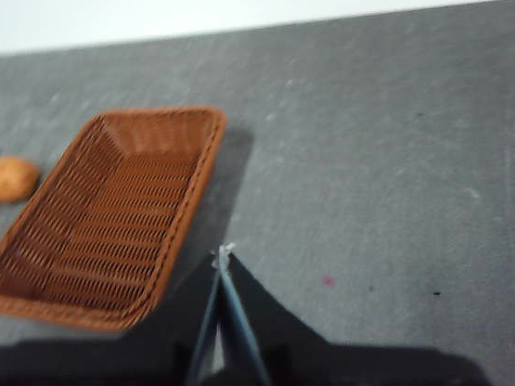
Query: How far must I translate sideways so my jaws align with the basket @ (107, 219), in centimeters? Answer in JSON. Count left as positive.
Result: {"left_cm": 14}
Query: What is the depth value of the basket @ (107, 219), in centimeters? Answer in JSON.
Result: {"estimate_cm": 49}
